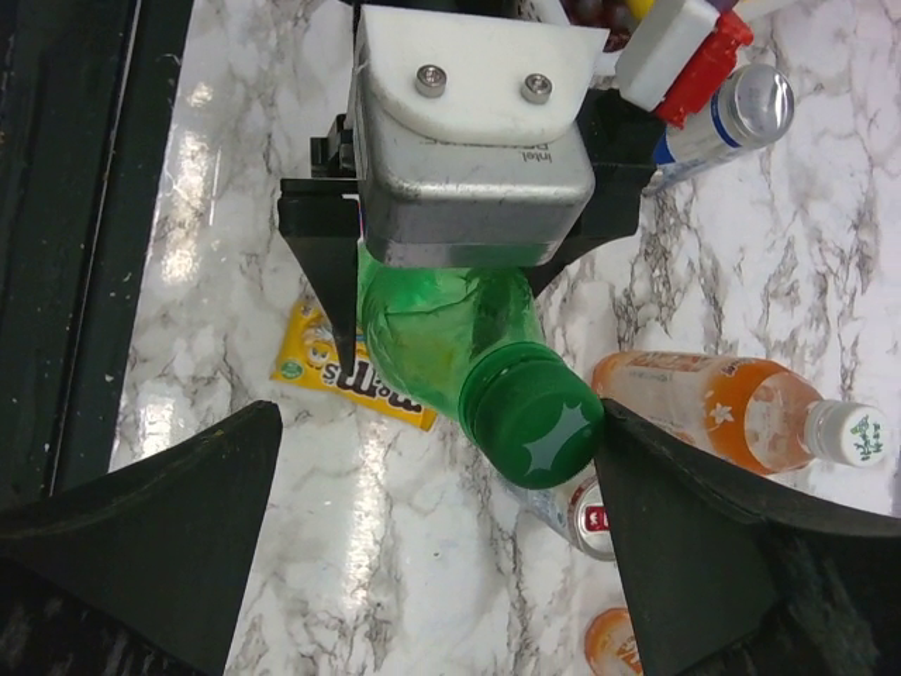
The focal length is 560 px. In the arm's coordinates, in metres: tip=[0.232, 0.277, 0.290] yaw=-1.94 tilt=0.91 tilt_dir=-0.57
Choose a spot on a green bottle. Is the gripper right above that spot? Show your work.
Green bottle: pixel (455, 338)
Spot straight below the gripper: (416, 406)
Gap right in the image ≈ 0.009 m
Gap up in the image ≈ 0.021 m
Image right, in the arm's axes = (cos(yaw), sin(yaw)) = (cos(-1.94), sin(-1.94)) = (-0.361, -0.933)
Image up, in the arm's axes = (-sin(yaw), cos(yaw)) = (0.933, -0.361)
Move = gap right · image right + gap up · image up = 0.009 · (-0.361, -0.933) + 0.021 · (0.933, -0.361) = (0.016, -0.016) m
New position = tip + move = (0.232, 0.277) + (0.016, -0.016) = (0.248, 0.261) m
Length of the move = √(0.016² + (-0.016)²) = 0.023 m
Lined up (within 0.02 m)? 0.023 ≥ 0.02, so no
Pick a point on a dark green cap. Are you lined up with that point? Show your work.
Dark green cap: pixel (530, 411)
Spot straight below the gripper: (416, 406)
Gap right in the image ≈ 0.016 m
Gap up in the image ≈ 0.004 m
Image right, in the arm's axes = (cos(yaw), sin(yaw)) = (cos(-1.94), sin(-1.94)) = (-0.361, -0.933)
Image up, in the arm's axes = (-sin(yaw), cos(yaw)) = (0.933, -0.361)
Move = gap right · image right + gap up · image up = 0.016 · (-0.361, -0.933) + 0.004 · (0.933, -0.361) = (-0.002, -0.016) m
New position = tip + move = (0.232, 0.277) + (-0.002, -0.016) = (0.230, 0.261) m
Length of the move = √((-0.002)² + (-0.016)²) = 0.016 m
Lined up (within 0.02 m)? 0.016 < 0.02, so yes
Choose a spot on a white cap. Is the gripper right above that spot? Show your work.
White cap: pixel (846, 433)
Spot straight below the gripper: (416, 406)
Gap right in the image ≈ 0.207 m
Gap up in the image ≈ -0.022 m
Image right, in the arm's axes = (cos(yaw), sin(yaw)) = (cos(-1.94), sin(-1.94)) = (-0.361, -0.933)
Image up, in the arm's axes = (-sin(yaw), cos(yaw)) = (0.933, -0.361)
Move = gap right · image right + gap up · image up = 0.207 · (-0.361, -0.933) + (-0.022) · (0.933, -0.361) = (-0.095, -0.185) m
New position = tip + move = (0.232, 0.277) + (-0.095, -0.185) = (0.137, 0.092) m
Length of the move = √((-0.095)² + (-0.185)²) = 0.208 m
Lined up (within 0.02 m)? 0.208 ≥ 0.02, so no
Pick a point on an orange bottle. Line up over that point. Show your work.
Orange bottle: pixel (749, 411)
Spot straight below the gripper: (416, 406)
Gap right in the image ≈ 0.196 m
Gap up in the image ≈ -0.016 m
Image right, in the arm's axes = (cos(yaw), sin(yaw)) = (cos(-1.94), sin(-1.94)) = (-0.361, -0.933)
Image up, in the arm's axes = (-sin(yaw), cos(yaw)) = (0.933, -0.361)
Move = gap right · image right + gap up · image up = 0.196 · (-0.361, -0.933) + (-0.016) · (0.933, -0.361) = (-0.086, -0.177) m
New position = tip + move = (0.232, 0.277) + (-0.086, -0.177) = (0.146, 0.100) m
Length of the move = √((-0.086)² + (-0.177)²) = 0.197 m
Lined up before moving (within 0.02 m)? 0.197 ≥ 0.02, so no
